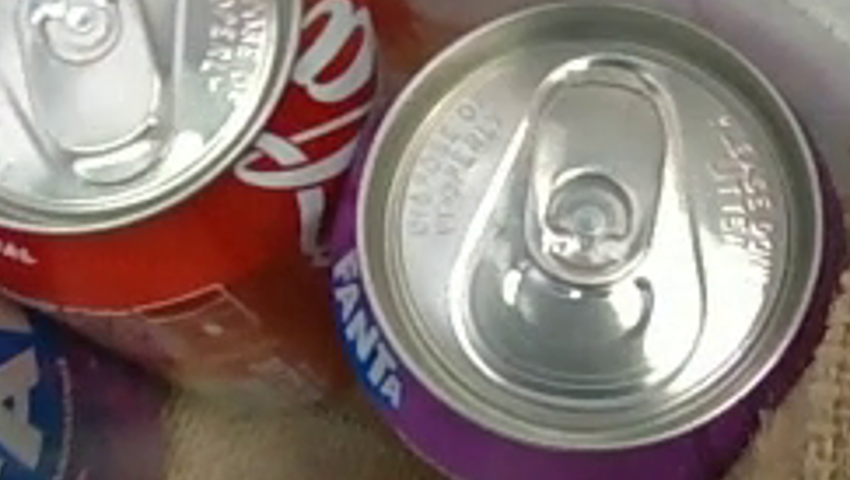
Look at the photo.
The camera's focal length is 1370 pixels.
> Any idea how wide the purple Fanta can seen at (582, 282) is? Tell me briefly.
Approximately 0.056 metres.
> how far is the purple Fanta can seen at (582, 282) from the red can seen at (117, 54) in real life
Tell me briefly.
Estimated: 0.062 metres.
